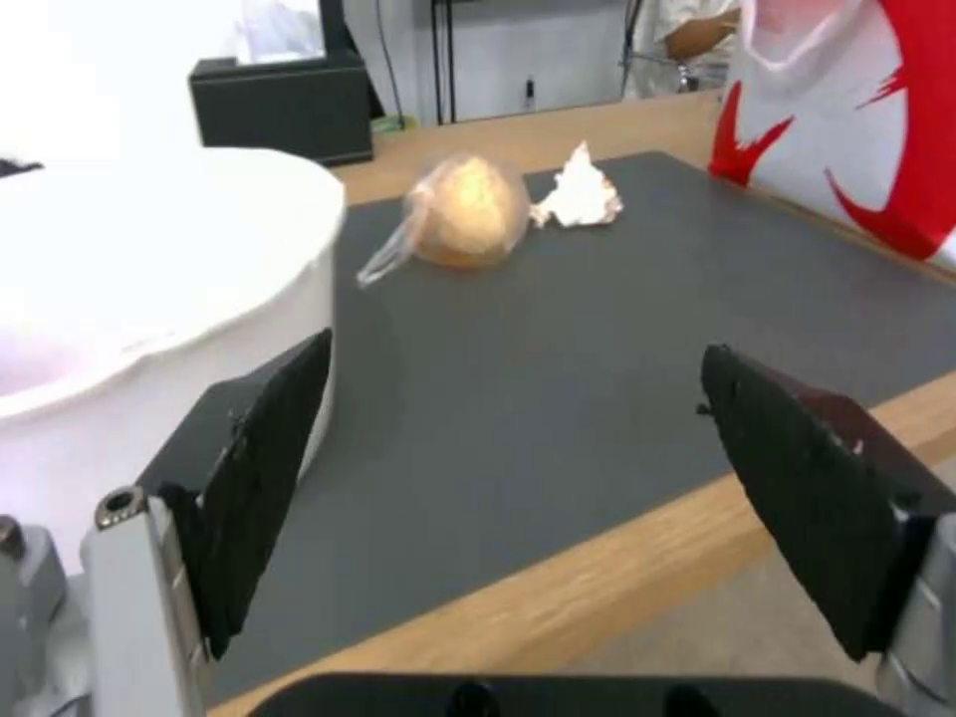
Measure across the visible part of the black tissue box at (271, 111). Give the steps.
Physical span ≈ 19.9 cm
Opposite edges: (196, 116), (368, 106)
Apparent span = √((368 − 196)² + (116 − 106)²) = 172 px
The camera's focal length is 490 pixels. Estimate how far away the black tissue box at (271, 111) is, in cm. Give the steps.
Depth = focal length × physical span / apparent span = 490 × 19.9 / 172 = 56.7 cm
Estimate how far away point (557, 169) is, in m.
0.60
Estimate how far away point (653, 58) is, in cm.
204.8
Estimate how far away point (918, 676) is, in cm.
7.1
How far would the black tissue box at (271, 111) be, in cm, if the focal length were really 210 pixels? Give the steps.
Depth = focal length × physical span / apparent span = 210 × 19.9 / 172 = 24.3 cm
